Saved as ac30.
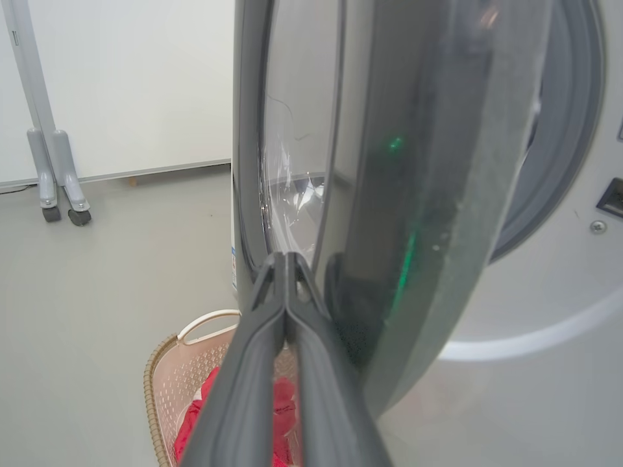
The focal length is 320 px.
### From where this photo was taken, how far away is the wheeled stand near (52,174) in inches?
By my estimate, the wheeled stand near (52,174) is 33.8in from the camera.

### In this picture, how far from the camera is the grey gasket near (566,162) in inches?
In camera coordinates, the grey gasket near (566,162) has a depth of 8.5in.

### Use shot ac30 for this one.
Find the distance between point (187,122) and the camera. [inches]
From the lens, point (187,122) is about 40.8in away.

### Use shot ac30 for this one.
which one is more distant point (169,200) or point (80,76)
Between point (169,200) and point (80,76), the more distant from the lens is point (169,200).

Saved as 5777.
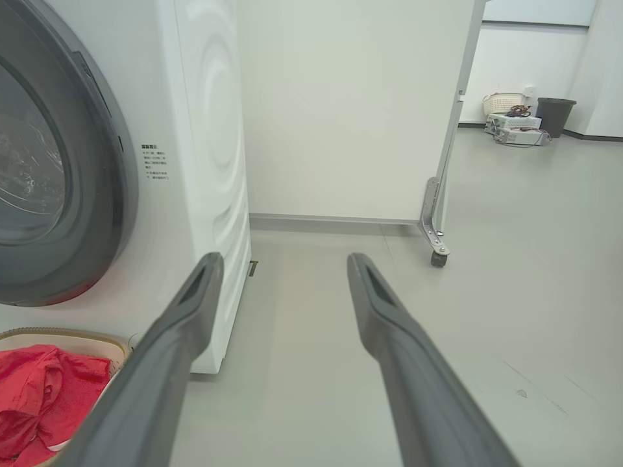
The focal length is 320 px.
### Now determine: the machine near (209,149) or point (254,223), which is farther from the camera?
Seen from the camera, of the machine near (209,149) and point (254,223) the further one is point (254,223).

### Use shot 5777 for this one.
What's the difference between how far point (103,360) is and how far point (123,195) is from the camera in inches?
The range offset of point (103,360) beyond point (123,195) is 4.6in.

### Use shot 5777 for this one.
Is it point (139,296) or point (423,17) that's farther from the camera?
Of the two, point (139,296) and point (423,17), the farther is point (423,17).

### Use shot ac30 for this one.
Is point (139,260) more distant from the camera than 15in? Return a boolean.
True

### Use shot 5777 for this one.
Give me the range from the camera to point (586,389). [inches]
Point (586,389) lies at roughly 24.3in from the camera.

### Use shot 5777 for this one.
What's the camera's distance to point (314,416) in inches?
From where the picture was taken, point (314,416) is about 21.6in away.

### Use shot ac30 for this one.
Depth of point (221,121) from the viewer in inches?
Point (221,121) lies at roughly 43.3in from the camera.

